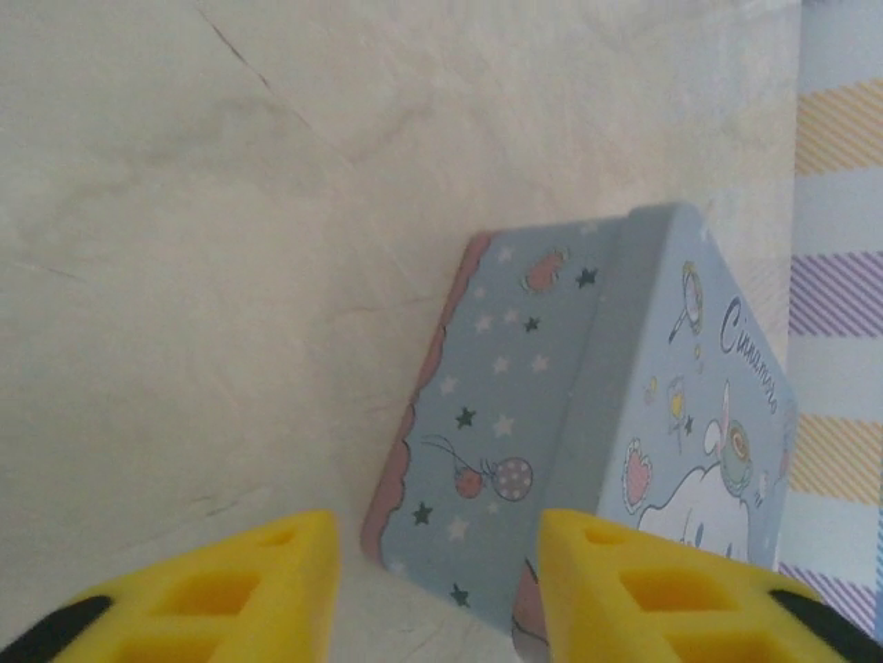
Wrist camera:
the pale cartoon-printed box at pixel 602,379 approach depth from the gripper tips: 0.05 m
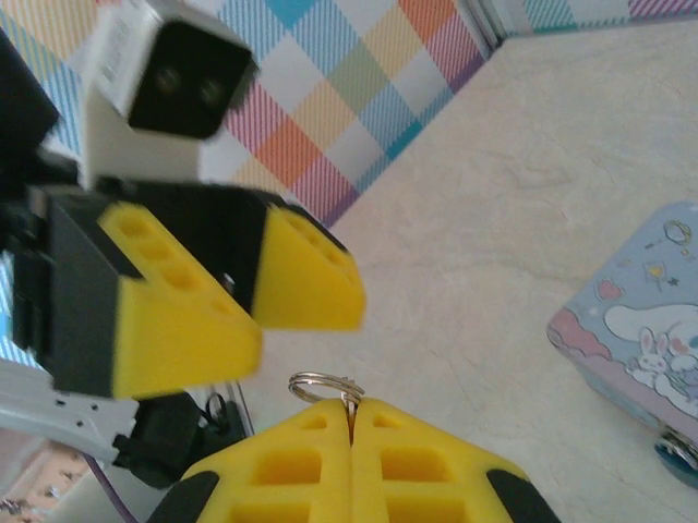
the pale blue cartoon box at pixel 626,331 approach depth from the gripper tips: 0.15 m
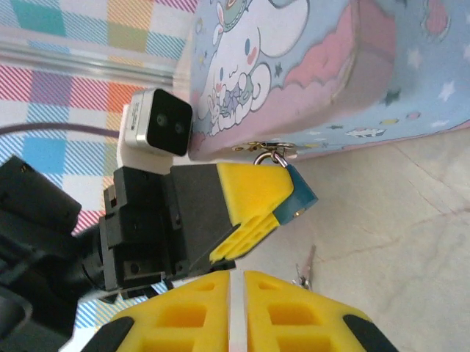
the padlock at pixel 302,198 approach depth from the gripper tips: 0.06 m
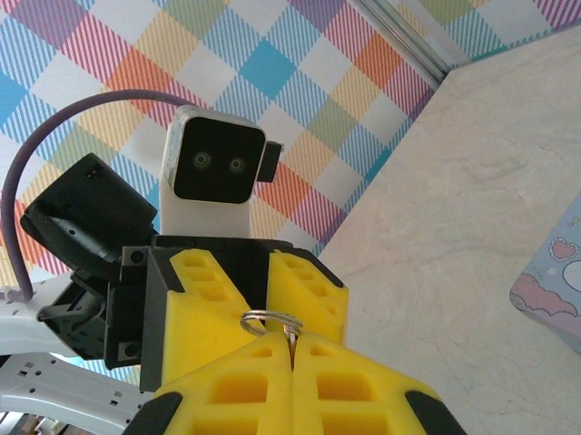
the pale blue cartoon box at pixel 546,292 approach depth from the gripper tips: 0.12 m
